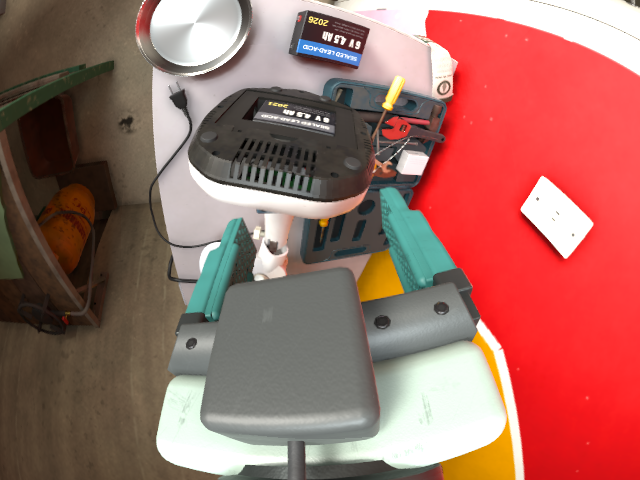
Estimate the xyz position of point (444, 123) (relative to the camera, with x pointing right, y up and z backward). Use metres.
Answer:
(0.278, 0.260, -0.478)

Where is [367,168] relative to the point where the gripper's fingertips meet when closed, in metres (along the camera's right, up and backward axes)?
(0.050, 0.059, -0.082)

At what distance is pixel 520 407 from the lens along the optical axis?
30.7 cm

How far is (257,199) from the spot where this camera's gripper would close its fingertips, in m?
0.085

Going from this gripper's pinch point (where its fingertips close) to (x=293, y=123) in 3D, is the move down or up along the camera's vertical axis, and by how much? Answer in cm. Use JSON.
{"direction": "up", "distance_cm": 12.3}

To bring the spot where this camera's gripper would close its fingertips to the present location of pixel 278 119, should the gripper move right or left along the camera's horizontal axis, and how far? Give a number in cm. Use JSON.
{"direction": "left", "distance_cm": 4.5}

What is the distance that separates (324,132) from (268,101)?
0.328ft

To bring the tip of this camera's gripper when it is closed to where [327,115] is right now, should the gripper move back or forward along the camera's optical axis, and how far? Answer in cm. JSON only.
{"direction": "forward", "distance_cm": 14.6}

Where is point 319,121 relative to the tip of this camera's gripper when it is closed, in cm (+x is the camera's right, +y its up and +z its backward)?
(0.3, 13.3, -13.0)

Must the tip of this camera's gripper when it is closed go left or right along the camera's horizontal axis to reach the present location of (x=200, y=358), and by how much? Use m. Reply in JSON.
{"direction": "left", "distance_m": 0.033}

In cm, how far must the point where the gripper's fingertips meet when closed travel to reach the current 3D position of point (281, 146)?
10.9

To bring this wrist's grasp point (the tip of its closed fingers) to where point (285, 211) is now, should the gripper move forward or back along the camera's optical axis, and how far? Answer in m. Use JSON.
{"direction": "forward", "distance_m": 0.074}

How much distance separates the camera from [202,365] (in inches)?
2.53

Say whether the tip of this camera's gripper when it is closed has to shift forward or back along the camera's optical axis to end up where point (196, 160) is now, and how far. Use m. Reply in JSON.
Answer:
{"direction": "forward", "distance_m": 0.051}

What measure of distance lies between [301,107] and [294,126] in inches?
2.35

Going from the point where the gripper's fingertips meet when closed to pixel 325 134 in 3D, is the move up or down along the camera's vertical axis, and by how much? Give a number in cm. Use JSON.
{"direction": "up", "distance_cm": 10.5}

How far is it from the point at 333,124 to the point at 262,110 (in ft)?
0.295

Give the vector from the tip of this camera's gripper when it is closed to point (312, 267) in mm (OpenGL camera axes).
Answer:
(-17, -87, -531)

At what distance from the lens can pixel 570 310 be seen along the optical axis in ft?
0.827

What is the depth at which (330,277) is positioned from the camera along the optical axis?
54 mm
